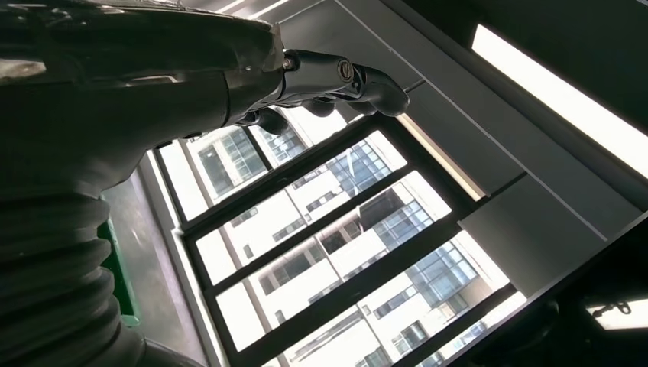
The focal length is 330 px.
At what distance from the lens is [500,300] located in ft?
8.04

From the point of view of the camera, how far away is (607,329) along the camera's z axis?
11.86 inches
